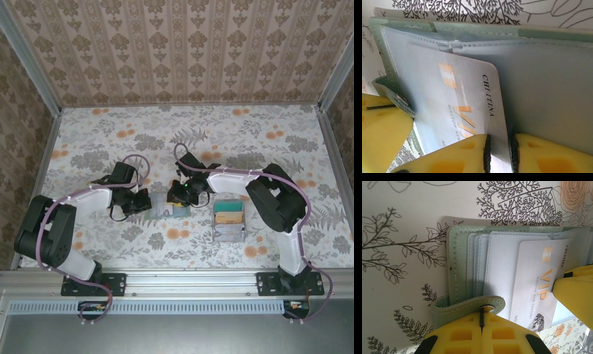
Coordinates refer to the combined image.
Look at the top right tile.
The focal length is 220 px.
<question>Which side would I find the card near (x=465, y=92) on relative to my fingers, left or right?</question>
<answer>Left</answer>
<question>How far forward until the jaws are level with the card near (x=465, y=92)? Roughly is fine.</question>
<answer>1 centimeter</answer>
